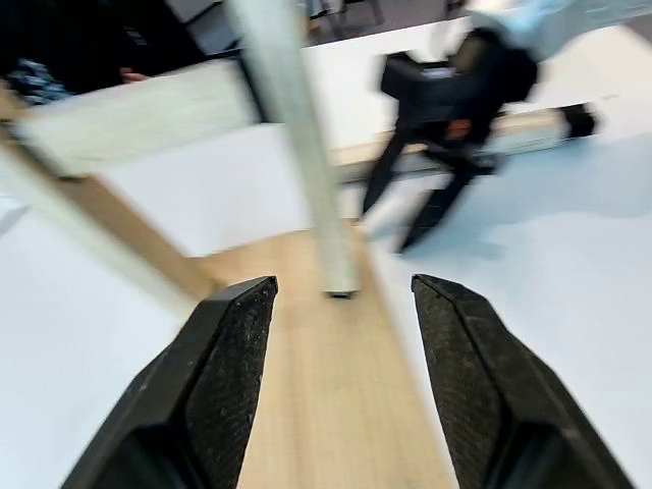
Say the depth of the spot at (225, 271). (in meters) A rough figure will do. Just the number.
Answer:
0.27
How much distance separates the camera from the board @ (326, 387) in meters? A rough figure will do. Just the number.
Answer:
0.20
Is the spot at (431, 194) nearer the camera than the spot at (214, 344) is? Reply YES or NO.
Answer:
NO
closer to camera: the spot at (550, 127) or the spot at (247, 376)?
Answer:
spot at (247, 376)
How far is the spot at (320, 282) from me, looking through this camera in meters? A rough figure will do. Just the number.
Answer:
0.25
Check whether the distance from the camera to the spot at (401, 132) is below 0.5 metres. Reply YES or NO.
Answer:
YES
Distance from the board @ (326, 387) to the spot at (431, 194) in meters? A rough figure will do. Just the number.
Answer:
0.16
